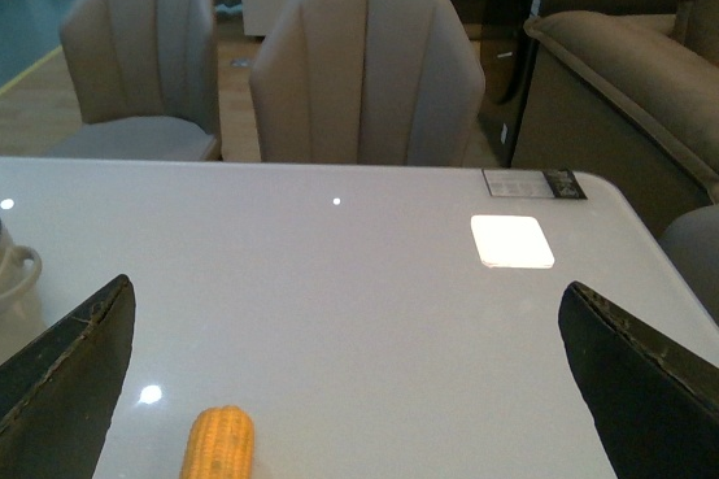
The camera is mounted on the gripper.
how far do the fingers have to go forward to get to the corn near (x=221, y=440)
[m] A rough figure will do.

about 0.16 m

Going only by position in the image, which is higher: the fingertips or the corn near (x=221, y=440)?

the fingertips

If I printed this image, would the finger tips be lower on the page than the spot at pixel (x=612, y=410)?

no

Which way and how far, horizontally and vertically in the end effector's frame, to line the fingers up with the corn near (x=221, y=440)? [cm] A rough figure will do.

left 7 cm, down 29 cm

